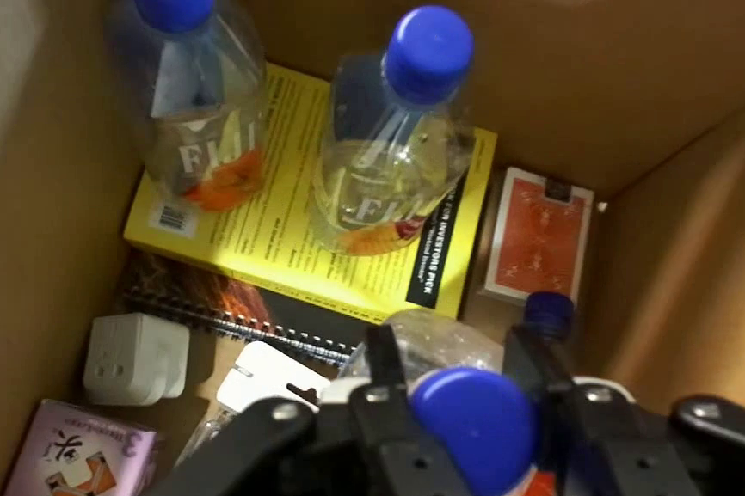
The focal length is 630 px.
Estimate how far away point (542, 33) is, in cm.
30.1
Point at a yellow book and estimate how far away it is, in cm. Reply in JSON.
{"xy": [251, 243], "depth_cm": 37.9}
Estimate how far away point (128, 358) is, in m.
0.35
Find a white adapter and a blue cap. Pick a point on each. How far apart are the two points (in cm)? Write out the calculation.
White adapter: pixel (136, 362), depth: about 34.4 cm
Blue cap: pixel (427, 63), depth: about 21.2 cm
Gap across the image: about 18.0 cm
Depth gap = 34.4 - 21.2 = 13.2 cm
Total distance = sqrt(gap across the image^2 + depth gap^2) = sqrt(18.0^2 + 13.2^2) = 22.3 cm
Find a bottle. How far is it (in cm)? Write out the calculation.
Pixel: (396, 138)
Edges: (329, 117), (472, 147)
Size in pixels = sqrt((472 - 329)^2 + (147 - 117)^2) = 146 px
Actual size: about 6.3 cm
Distance from the camera = focal length * actual size / size in pixels = 630 * 6.3 / 146 = 27.2 cm
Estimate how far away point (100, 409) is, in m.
0.38
